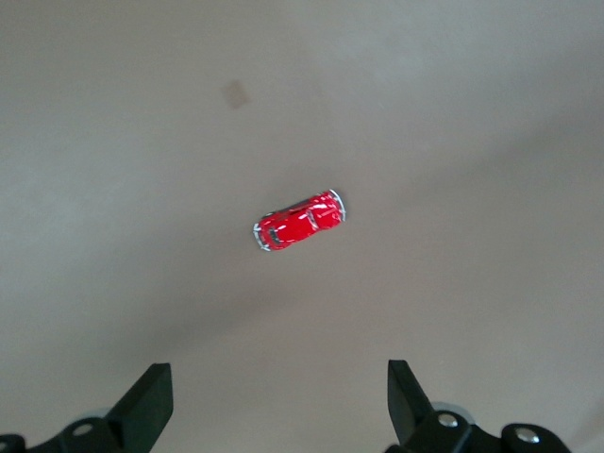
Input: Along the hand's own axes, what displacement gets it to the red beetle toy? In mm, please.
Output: Left by 19 millimetres, then up by 39 millimetres, then forward by 290 millimetres.
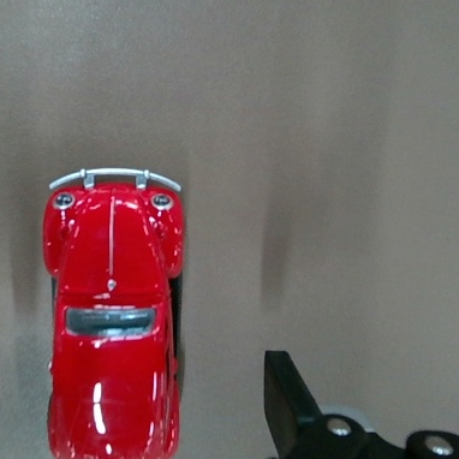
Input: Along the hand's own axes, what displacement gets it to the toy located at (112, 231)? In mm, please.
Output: Left by 5 millimetres, then up by 51 millimetres, then back by 19 millimetres.
